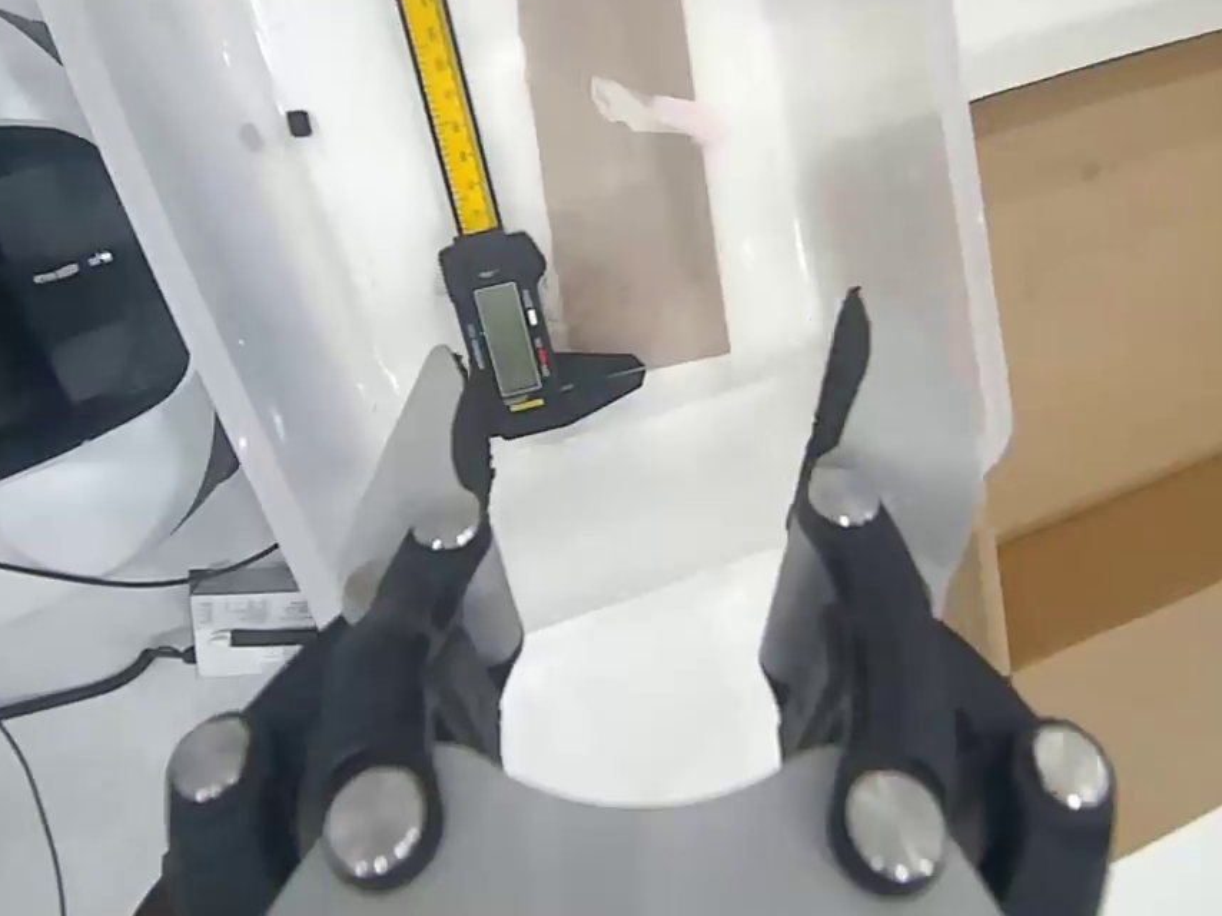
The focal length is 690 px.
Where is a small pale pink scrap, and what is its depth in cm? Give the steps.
Position in the image: (653, 110)
Opposite edges: (591, 98), (717, 130)
Size in the image = sqrt((717 - 591)^2 + (130 - 98)^2) = 130 px
Actual size ≈ 4.8 cm
Depth = focal length * actual size / size in the image = 690 * 4.8 / 130 = 25.5 cm
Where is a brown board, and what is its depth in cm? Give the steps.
Position in the image: (597, 37)
Opposite edges: (526, 66), (687, 42)
Size in the image = sqrt((687 - 526)^2 + (66 - 42)^2) = 163 px
Actual size ≈ 5.8 cm
Depth = focal length * actual size / size in the image = 690 * 5.8 / 163 = 24.6 cm
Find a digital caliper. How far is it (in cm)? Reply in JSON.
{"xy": [437, 49], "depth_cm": 22.3}
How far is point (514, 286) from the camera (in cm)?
23.8
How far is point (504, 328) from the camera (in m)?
0.240
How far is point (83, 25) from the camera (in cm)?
13.2
